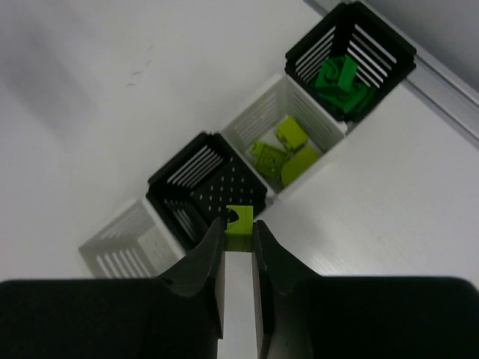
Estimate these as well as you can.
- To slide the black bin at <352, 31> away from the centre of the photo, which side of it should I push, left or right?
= left
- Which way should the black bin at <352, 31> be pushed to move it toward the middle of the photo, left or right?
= left
